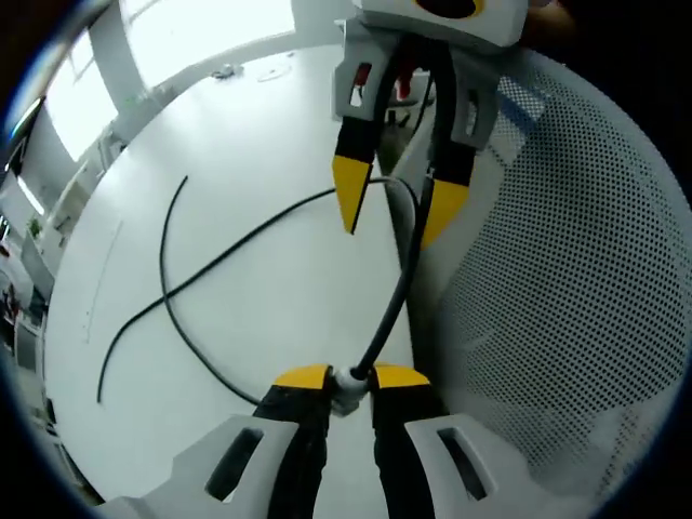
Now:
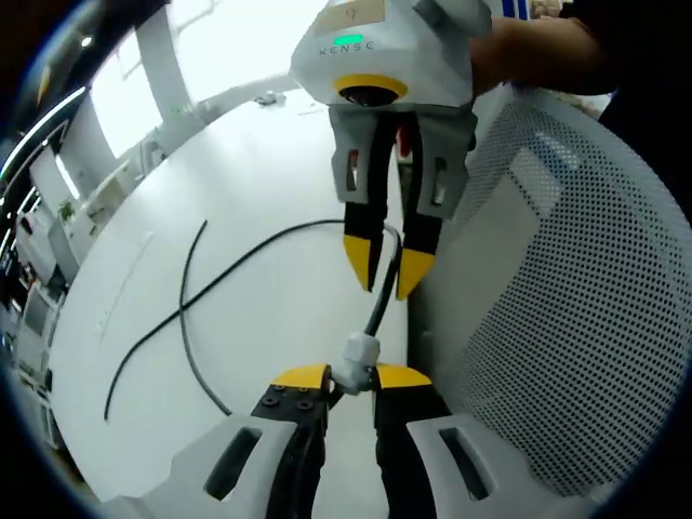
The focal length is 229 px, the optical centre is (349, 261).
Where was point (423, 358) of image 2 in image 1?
[416, 302]
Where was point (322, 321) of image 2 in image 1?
[311, 276]
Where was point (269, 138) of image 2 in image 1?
[231, 109]
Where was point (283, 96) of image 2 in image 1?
[241, 67]
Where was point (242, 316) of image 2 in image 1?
[227, 285]
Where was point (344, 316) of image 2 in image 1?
[332, 268]
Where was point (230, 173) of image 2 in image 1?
[195, 147]
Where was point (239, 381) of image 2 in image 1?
[234, 353]
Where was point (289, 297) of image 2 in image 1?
[273, 258]
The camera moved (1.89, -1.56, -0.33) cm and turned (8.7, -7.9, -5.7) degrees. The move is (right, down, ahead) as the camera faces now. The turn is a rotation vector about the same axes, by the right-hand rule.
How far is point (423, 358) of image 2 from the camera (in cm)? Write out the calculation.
Same point in image 1: (416, 302)
Lens distortion: too large to triangulate
Estimated depth ≈ 21.6 cm
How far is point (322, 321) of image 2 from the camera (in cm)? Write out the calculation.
Same point in image 1: (311, 276)
Lens distortion: small
Without the rotation = (311, 276) rotated by (-8.7, 7.9, 5.7) degrees = (339, 309)
Disparity in x = 339 - 322 = 17 px
Pixels from centre = 339 - 349 = -10 px
Depth = (focal length * move right - pixels from centre * move ahead) / disparity = (229 * 1.89 - (-10) * (-0.33)) / 17 = (432.81 - 3.3) / 17 = 429.51 / 17 = 25.3 cm
